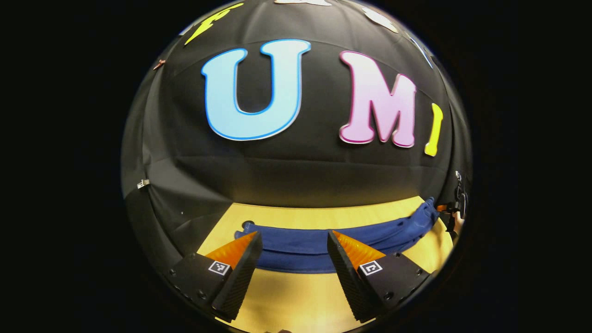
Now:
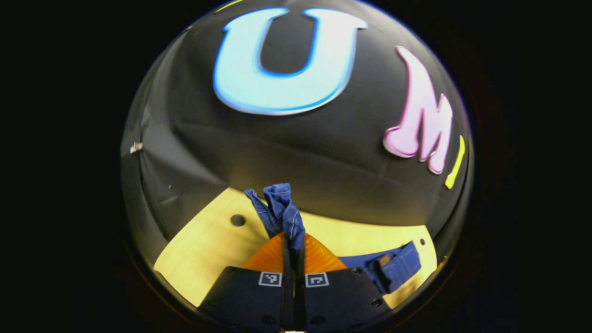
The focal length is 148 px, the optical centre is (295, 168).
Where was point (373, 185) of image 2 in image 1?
[348, 173]
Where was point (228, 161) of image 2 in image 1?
[229, 180]
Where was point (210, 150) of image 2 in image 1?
[212, 174]
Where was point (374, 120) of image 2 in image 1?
[329, 123]
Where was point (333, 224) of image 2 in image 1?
[330, 213]
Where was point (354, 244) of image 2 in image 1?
[352, 226]
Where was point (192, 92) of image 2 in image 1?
[185, 130]
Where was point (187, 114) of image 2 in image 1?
[185, 148]
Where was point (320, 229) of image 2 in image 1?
[316, 218]
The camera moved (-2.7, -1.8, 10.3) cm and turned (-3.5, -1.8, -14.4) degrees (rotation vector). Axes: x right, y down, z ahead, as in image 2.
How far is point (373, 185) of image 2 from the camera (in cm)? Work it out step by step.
In image 1: (348, 173)
Lens distortion: too large to triangulate
Depth by eye ≈ 36.1 cm
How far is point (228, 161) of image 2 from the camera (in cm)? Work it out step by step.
In image 1: (229, 180)
Lens distortion: small
With the camera's turn undone = (229, 180) rotated by (3.5, 1.8, 14.4) degrees = (235, 155)
Parallax in x = 235 − 228 = 7 px, too small to triangulate
Depth by eye ≈ 40.3 cm
